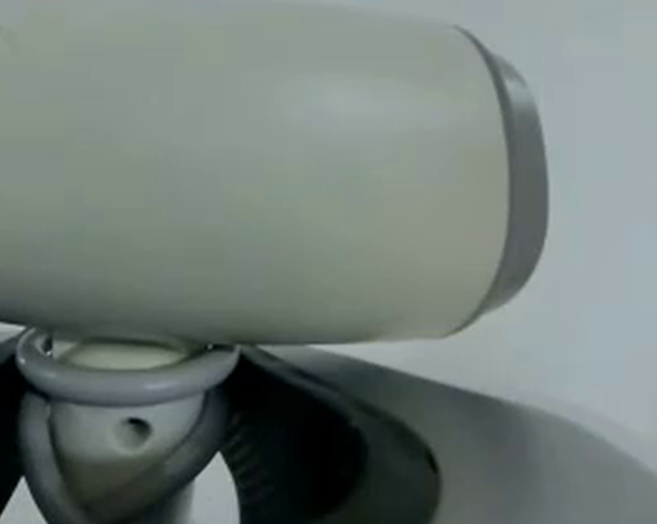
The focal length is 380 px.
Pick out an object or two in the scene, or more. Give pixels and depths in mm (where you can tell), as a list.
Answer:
- cord-wrapped handle (101, 505)
- barrel (193, 165): 49 mm

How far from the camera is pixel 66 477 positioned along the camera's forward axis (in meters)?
0.07

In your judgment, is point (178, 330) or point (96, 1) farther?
point (178, 330)

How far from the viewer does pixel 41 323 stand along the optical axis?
2.22 inches

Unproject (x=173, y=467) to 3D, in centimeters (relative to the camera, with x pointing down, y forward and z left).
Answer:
(4.7, 7.9, 2.9)

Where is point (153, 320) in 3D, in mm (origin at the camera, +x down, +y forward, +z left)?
(11, 61, 28)

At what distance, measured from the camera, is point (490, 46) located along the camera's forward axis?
66.5 centimetres

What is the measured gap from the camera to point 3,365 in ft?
0.19

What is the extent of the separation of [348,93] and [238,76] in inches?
0.69

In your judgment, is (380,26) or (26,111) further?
(380,26)

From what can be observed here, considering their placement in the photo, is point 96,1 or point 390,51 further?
point 390,51

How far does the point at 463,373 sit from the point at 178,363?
2.597 feet

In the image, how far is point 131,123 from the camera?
4.4 centimetres

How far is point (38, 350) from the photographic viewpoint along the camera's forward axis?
2.44 inches

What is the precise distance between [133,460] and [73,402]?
0.062 feet

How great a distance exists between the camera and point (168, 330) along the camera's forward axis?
0.213 ft

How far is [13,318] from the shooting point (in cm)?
5.3

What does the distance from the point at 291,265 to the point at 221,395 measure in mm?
43
